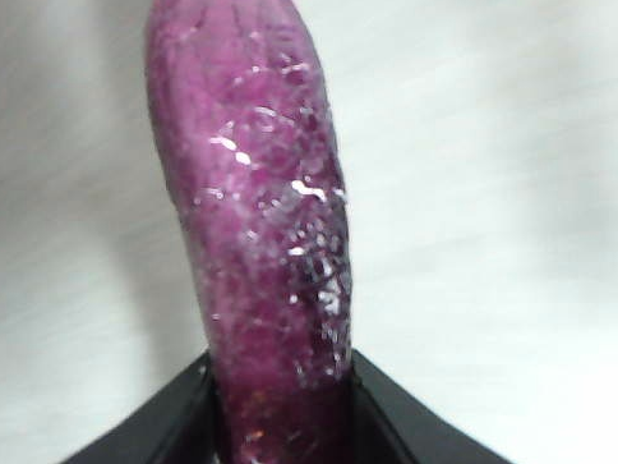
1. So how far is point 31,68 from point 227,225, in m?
0.137
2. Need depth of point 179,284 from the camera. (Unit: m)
0.207
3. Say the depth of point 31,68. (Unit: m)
0.192
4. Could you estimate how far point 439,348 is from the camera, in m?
0.256
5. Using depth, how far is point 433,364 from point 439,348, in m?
0.008
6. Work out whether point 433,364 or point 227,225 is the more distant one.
point 433,364
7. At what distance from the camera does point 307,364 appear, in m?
0.102
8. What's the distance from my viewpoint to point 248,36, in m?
0.092
